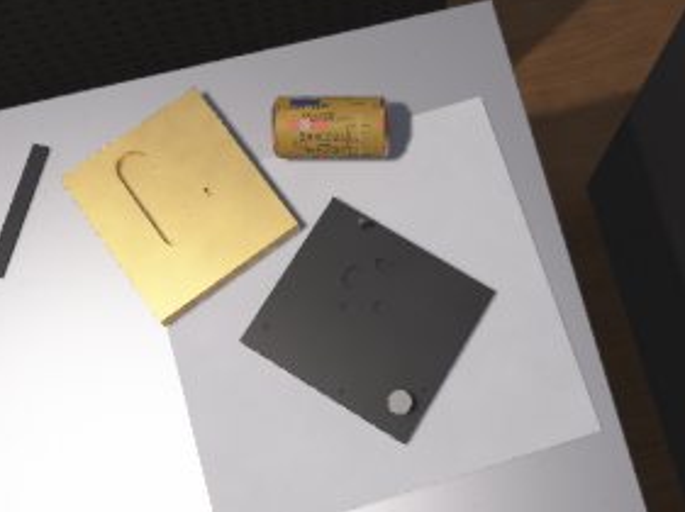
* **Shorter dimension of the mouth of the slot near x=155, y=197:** 4 cm
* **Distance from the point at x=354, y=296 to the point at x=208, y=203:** 18 cm
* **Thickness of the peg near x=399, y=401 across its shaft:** 2 cm
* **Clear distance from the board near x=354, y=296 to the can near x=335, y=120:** 4 cm
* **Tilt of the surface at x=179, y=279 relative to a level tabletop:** 0°
